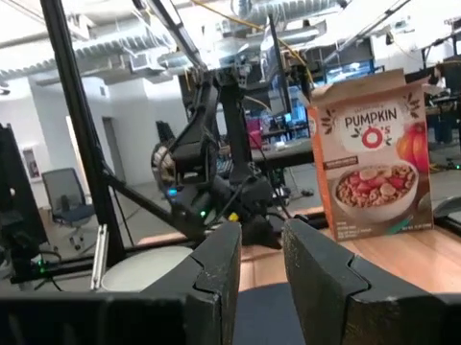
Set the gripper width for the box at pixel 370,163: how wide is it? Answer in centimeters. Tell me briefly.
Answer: The breadth of the box at pixel 370,163 is about 21.5 centimetres.
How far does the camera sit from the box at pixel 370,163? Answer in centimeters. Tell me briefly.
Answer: From where the picture was taken, the box at pixel 370,163 is about 61.1 centimetres away.
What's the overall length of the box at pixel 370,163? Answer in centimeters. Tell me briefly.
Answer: The estimate for the length of the box at pixel 370,163 is 31.7 centimetres.
